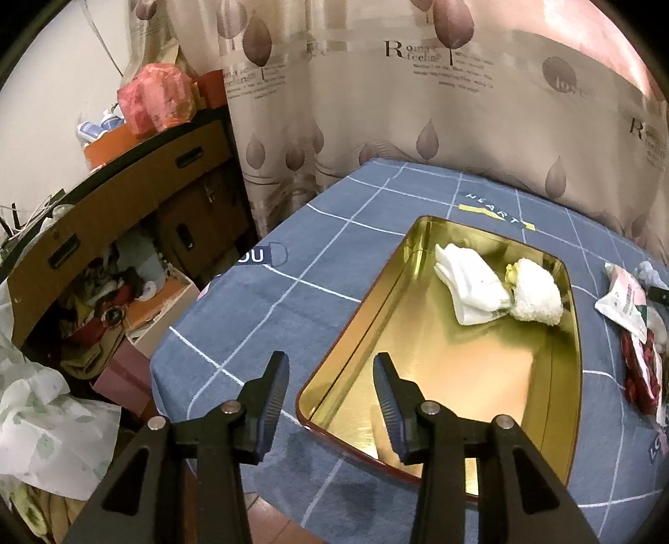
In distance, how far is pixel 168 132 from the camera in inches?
18.82

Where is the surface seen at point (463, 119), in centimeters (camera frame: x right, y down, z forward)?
(25.4, -32.1, 36.2)

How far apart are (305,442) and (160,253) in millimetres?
880

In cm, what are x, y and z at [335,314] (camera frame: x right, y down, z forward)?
(0.5, 2.4, 23.8)

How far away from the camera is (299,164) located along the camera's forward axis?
26.21 inches

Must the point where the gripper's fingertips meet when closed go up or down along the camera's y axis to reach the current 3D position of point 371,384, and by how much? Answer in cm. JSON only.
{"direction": "down", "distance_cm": 3.7}

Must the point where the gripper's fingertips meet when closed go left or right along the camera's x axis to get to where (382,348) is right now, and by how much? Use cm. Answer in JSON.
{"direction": "right", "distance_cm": 4.2}

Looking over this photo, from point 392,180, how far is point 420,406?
0.44 meters

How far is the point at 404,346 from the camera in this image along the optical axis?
20.0cm

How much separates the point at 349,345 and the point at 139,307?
0.80m

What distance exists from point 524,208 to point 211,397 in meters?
0.53

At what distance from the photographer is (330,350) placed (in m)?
0.15

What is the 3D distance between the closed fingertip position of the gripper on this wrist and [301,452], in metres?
0.08

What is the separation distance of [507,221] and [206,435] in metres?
0.43

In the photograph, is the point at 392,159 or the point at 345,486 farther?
the point at 392,159

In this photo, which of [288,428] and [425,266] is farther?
[425,266]

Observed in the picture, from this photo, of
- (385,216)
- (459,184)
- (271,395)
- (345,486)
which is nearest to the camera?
(271,395)

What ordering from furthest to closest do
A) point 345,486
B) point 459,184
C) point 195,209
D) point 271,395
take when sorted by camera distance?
point 195,209
point 459,184
point 345,486
point 271,395

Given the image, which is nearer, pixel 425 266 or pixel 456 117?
pixel 425 266

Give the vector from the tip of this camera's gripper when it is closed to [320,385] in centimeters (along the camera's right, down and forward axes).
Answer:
(-0.6, 2.6, 2.1)

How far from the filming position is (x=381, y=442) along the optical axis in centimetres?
14.9

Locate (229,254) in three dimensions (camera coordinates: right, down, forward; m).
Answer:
(-0.373, -0.125, 0.894)

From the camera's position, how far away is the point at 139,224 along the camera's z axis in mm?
680

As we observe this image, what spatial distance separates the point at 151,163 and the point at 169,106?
171mm

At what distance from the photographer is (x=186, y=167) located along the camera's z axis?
563mm

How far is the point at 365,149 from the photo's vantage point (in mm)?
542

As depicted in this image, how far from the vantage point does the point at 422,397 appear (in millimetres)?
80
